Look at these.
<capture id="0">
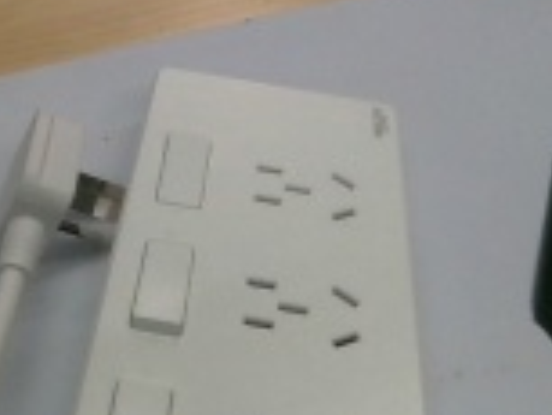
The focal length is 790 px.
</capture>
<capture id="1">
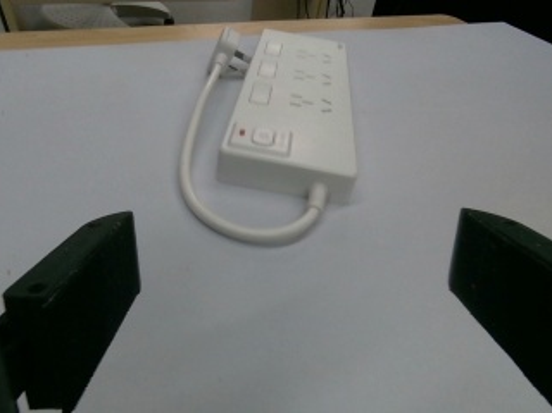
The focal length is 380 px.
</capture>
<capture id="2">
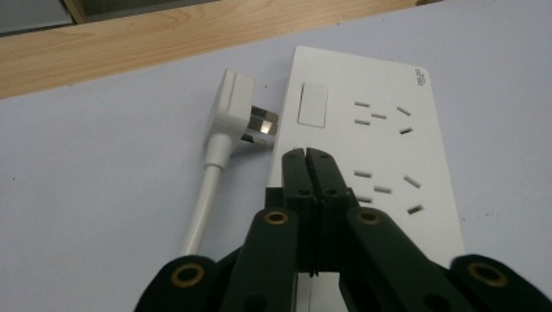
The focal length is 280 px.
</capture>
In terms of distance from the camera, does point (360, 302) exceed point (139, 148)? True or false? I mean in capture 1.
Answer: false
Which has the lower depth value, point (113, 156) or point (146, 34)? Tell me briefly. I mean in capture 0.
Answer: The nearer one is point (113, 156).
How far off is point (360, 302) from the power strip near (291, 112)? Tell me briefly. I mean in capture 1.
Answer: Estimated: 0.140 m.
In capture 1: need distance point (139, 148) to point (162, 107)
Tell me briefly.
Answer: 0.056 m
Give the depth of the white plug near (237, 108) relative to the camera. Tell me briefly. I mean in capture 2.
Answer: Roughly 0.134 m from the viewpoint.
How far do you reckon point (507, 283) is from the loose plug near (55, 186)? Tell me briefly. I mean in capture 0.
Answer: Just about 0.150 m.
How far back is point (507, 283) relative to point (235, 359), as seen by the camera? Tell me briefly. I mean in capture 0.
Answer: Approximately 0.069 m.
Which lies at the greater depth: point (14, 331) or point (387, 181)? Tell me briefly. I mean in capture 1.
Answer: It's point (387, 181).
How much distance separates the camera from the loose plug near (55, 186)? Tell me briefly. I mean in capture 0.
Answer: I'd estimate 0.217 m.
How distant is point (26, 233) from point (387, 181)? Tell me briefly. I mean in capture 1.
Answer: Estimated: 0.227 m.
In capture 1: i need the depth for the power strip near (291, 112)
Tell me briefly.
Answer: Roughly 0.266 m.
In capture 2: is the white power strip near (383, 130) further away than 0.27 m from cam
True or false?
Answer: false
